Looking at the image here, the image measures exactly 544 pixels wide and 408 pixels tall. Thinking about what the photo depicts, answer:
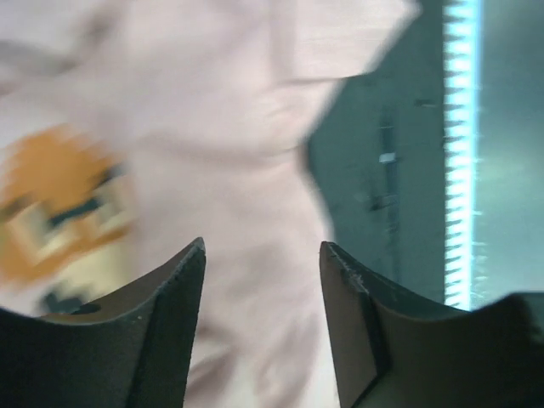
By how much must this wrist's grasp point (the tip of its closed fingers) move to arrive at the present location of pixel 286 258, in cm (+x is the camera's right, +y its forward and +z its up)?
(1.2, 6.8, -1.6)

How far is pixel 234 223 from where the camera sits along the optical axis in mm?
209

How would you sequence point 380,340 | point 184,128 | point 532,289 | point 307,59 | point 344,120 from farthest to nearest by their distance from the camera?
point 532,289, point 344,120, point 184,128, point 307,59, point 380,340

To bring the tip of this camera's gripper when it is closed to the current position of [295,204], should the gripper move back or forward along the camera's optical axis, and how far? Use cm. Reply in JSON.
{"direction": "forward", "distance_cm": 6.5}

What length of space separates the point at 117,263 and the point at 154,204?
0.141ft

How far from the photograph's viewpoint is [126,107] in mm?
185

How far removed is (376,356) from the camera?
7.6 cm

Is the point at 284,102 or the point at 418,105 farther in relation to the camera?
the point at 418,105

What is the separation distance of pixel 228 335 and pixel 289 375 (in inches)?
2.05

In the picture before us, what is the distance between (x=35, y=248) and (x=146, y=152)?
8.3cm

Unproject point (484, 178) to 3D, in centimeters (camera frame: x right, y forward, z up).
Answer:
(16.2, 25.2, 2.1)

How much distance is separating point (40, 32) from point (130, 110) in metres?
0.054

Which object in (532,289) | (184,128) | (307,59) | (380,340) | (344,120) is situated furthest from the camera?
(532,289)

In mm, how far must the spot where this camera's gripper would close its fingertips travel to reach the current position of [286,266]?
73

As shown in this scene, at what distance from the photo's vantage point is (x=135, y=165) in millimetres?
193

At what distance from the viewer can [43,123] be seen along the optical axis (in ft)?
0.580

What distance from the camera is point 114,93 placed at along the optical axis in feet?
0.594

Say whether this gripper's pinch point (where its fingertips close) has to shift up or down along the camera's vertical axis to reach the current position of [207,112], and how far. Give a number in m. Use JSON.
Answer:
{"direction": "up", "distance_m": 0.071}

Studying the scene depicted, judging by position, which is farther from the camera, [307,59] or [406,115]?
[406,115]

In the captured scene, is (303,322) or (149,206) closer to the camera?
(149,206)

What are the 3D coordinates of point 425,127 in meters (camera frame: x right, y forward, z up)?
(0.104, 0.227, 0.053)

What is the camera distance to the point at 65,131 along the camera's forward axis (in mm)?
180

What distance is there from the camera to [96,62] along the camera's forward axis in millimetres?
175

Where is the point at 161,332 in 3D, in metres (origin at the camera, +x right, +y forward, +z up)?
(-0.029, 0.087, -0.033)

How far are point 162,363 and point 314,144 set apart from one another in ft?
0.533

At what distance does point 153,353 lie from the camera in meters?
0.080

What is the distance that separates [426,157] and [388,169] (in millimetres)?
29
